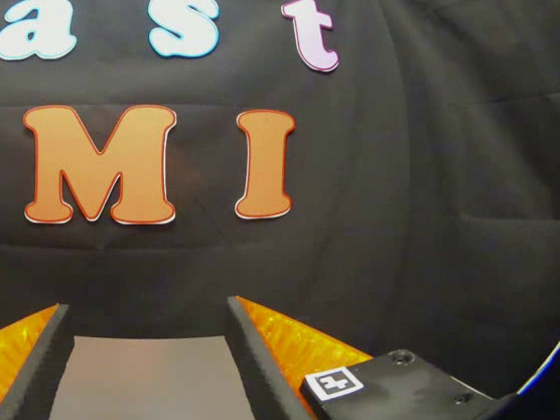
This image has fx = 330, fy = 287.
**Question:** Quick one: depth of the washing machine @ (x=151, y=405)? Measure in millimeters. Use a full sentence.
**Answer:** The distance between the lens and the washing machine @ (x=151, y=405) is 299mm.

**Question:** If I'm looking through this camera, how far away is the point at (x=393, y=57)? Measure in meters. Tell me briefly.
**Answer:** From the lens, the point at (x=393, y=57) is about 1.032m away.

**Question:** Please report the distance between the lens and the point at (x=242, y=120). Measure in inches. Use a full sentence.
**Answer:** The estimated depth of the point at (x=242, y=120) from the camera is 32.3in.

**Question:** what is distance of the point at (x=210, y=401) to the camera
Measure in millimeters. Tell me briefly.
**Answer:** The point at (x=210, y=401) sits 327mm from the camera.

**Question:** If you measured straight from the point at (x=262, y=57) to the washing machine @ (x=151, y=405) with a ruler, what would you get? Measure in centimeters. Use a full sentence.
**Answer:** The distance from the point at (x=262, y=57) to the washing machine @ (x=151, y=405) is 92.2cm.

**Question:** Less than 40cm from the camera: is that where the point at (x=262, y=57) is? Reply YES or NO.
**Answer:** NO

